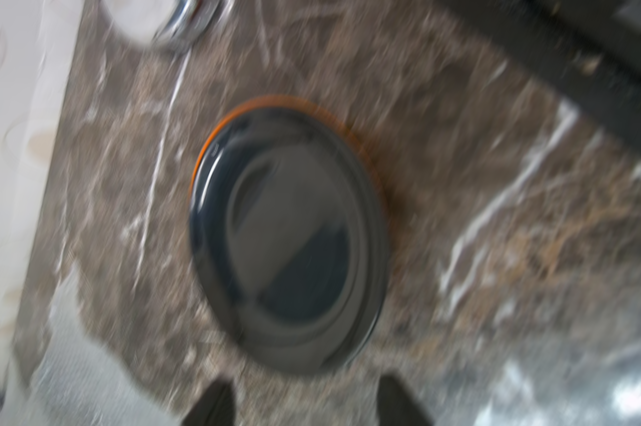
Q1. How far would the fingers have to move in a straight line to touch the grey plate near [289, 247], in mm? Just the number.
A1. 99

